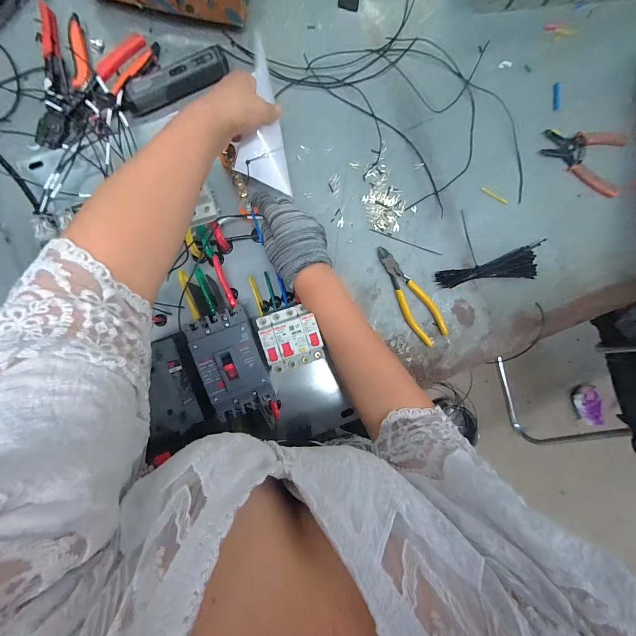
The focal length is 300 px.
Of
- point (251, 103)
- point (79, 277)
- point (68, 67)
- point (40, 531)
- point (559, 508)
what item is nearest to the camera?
point (40, 531)

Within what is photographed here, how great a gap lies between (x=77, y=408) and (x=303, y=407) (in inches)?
12.76

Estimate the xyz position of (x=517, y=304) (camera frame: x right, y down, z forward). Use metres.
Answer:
(0.319, -0.021, 0.479)

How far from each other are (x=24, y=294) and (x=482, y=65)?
2.239ft

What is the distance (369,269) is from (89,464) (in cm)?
40.1

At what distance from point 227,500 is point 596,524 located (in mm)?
1547

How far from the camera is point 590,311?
48.8cm

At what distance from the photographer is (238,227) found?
1.468 ft

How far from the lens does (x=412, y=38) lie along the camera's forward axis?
19.24 inches

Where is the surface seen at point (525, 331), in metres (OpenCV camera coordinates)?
(0.333, 0.022, 0.480)

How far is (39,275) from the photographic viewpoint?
0.641 feet

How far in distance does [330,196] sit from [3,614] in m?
0.484

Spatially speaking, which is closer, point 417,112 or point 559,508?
point 417,112

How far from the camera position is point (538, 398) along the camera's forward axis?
1226mm

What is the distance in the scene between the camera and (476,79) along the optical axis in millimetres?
498

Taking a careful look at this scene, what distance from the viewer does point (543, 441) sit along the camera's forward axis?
4.031ft

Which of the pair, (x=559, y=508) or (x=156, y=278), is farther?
(x=559, y=508)

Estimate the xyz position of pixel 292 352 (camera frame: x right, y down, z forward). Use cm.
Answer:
(-3.2, 4.2, 35.9)

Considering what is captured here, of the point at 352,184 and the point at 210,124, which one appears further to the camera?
the point at 352,184

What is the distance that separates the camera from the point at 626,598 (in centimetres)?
15.6

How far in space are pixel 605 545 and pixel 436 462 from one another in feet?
4.727

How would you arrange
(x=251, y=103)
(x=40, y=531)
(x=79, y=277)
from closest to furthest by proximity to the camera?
1. (x=40, y=531)
2. (x=79, y=277)
3. (x=251, y=103)

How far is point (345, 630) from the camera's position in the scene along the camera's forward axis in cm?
14.8
